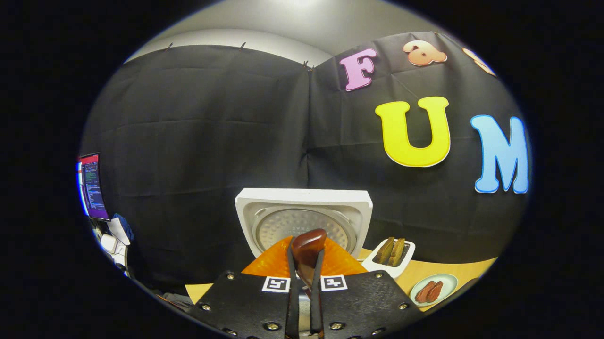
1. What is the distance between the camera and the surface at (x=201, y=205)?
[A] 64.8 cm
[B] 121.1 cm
[A] 64.8 cm
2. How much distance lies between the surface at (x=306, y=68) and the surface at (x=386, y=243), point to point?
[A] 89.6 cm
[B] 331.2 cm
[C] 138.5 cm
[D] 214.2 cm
[C] 138.5 cm
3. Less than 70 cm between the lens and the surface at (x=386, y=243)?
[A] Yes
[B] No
[A] Yes
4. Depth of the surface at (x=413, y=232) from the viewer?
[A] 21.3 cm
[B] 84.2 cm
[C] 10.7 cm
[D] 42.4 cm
[D] 42.4 cm
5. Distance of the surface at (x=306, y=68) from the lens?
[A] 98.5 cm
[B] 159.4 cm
[A] 98.5 cm
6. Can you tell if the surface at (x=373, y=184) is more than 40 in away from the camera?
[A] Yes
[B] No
[B] No
